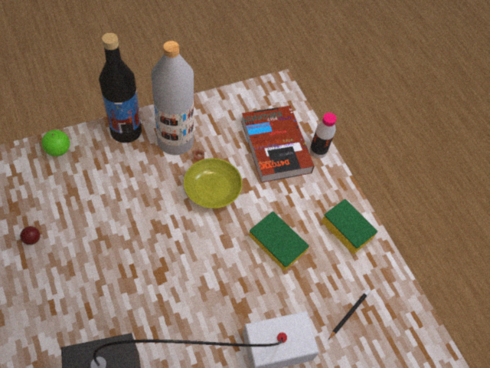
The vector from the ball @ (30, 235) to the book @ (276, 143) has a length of 0.59 m.
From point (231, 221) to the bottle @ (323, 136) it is 0.29 m.
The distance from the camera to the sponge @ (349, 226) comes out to 1.17 m.
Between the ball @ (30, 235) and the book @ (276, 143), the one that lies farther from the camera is the book.
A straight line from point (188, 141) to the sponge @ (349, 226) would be 0.42 m long.
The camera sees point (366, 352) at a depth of 1.07 m.
